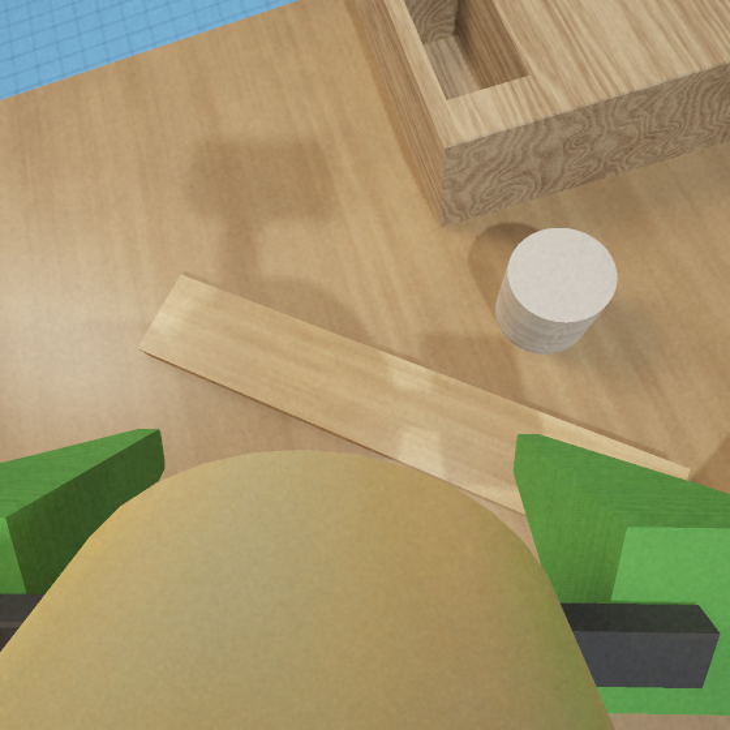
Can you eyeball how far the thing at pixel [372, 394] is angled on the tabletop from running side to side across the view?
24 degrees.
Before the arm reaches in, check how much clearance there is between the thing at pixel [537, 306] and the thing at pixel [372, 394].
2.0cm.
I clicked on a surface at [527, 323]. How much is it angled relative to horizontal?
90 degrees.
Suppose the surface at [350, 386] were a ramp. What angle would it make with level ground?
0 degrees.
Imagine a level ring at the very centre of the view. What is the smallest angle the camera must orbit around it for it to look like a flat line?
71 degrees.
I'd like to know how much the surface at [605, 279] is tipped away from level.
0 degrees.
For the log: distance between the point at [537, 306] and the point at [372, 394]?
5.7cm.
